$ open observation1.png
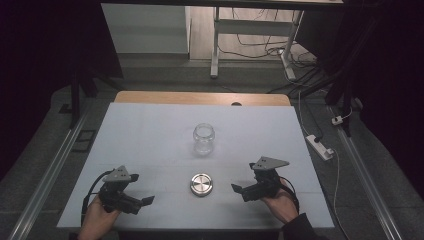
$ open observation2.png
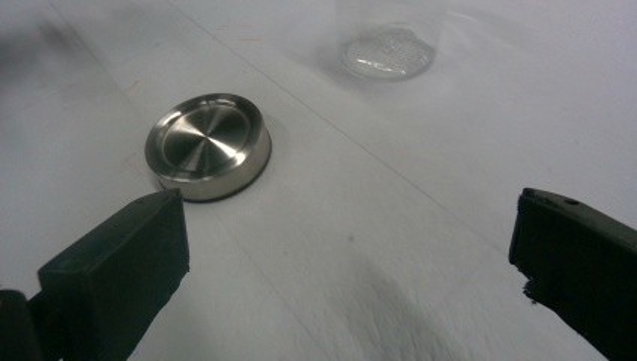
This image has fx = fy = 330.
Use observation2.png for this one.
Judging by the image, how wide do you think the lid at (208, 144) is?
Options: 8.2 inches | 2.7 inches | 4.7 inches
2.7 inches
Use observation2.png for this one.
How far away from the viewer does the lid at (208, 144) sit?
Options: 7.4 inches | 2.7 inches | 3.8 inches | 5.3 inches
7.4 inches
